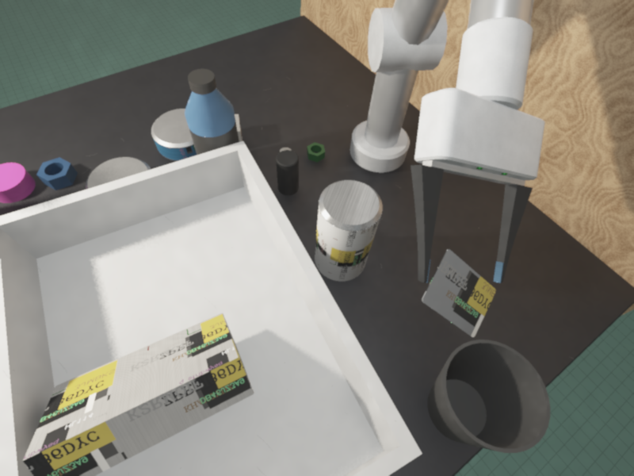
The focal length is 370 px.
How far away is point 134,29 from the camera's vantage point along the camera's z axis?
2058mm

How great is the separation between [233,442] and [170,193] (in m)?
0.304

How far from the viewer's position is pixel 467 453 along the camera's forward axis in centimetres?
37.3

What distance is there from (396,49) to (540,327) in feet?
1.198

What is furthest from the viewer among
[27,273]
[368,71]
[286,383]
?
[368,71]

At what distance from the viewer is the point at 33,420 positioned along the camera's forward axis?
0.331m

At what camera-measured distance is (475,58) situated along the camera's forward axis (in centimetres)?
32.1

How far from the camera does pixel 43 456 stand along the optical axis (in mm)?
278

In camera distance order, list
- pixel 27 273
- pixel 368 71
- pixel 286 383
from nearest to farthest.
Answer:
pixel 286 383 < pixel 27 273 < pixel 368 71

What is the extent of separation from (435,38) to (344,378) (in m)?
0.387

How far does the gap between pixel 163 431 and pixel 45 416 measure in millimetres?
103

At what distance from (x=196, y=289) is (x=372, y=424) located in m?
0.249

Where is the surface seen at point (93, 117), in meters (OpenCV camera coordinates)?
(-0.366, -0.196, 0.610)

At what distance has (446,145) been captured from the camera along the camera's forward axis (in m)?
0.299

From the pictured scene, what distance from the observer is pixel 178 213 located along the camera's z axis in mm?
512

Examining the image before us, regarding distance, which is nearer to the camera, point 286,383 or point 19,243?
point 286,383

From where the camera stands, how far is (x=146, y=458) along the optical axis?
1.170ft

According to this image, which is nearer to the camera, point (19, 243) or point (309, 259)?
point (309, 259)

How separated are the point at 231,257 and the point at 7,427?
259 millimetres

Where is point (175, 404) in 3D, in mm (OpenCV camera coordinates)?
(-117, 138, 308)

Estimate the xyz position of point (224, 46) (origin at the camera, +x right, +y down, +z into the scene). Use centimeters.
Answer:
(-18.2, -37.7, 73.6)

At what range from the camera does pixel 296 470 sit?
1.171 ft
